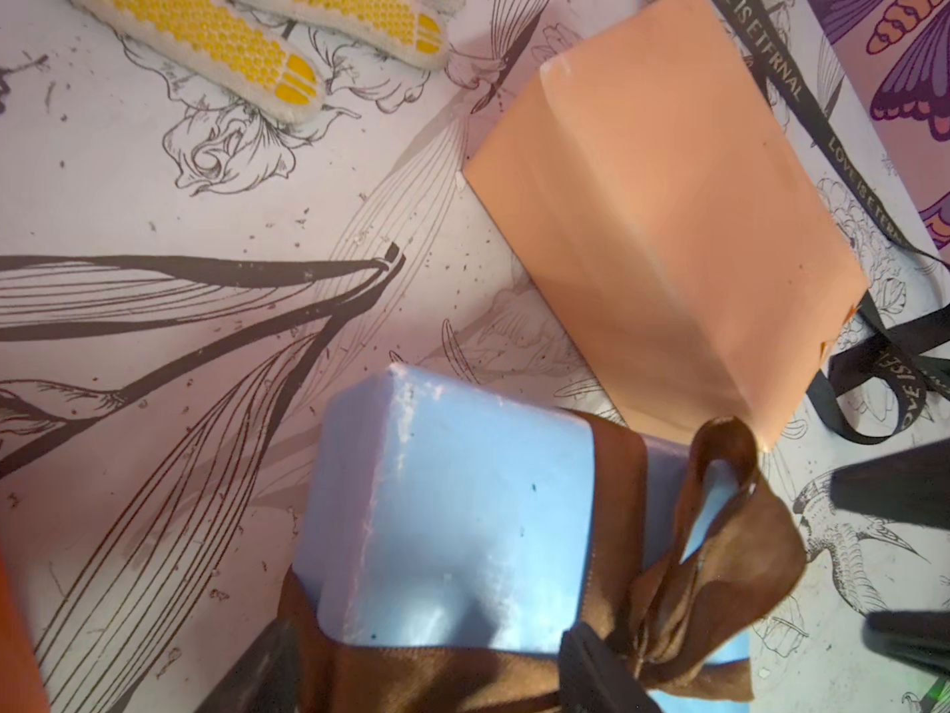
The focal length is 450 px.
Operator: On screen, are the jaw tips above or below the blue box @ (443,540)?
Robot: In the photo, the jaw tips are below the blue box @ (443,540).
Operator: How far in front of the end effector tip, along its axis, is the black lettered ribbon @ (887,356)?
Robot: 23 cm ahead.
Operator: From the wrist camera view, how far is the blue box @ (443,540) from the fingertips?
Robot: 2 cm in a straight line.
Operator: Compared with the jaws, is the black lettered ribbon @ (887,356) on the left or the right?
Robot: Right, as far as I can tell.
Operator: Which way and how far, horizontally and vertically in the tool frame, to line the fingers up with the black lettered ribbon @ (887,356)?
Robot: It's 32 cm to the right and 3 cm down.
